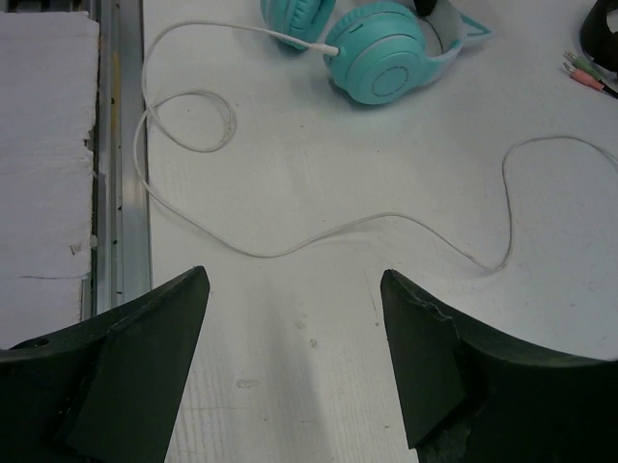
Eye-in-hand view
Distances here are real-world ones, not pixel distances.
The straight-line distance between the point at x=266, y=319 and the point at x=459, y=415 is twenty centimetres.
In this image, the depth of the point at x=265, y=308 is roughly twenty-seven centimetres.
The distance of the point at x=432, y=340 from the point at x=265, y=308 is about nineteen centimetres.
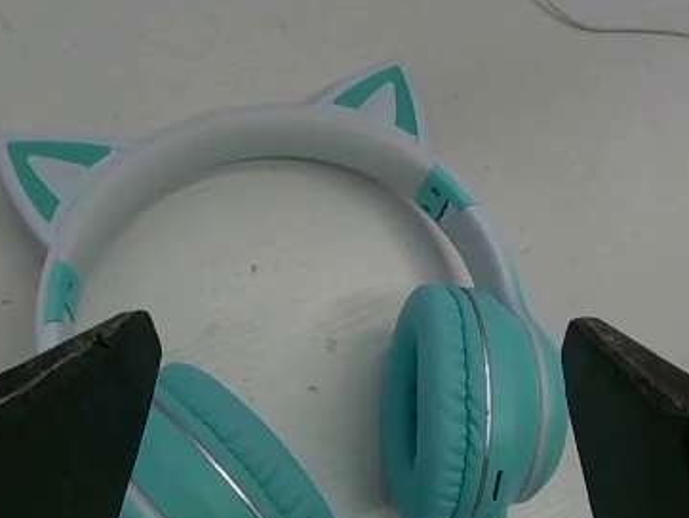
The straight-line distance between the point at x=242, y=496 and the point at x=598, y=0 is thirty-two centimetres.
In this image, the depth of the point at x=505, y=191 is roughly thirty-five centimetres.
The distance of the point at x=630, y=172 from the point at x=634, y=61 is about seven centimetres.
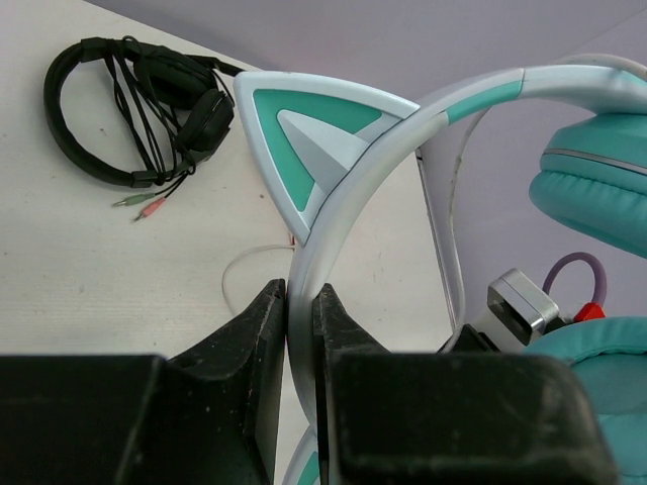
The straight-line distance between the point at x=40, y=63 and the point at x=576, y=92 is fifty centimetres.
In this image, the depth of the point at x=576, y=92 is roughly twelve centimetres.
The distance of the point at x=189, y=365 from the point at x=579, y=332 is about seventeen centimetres.
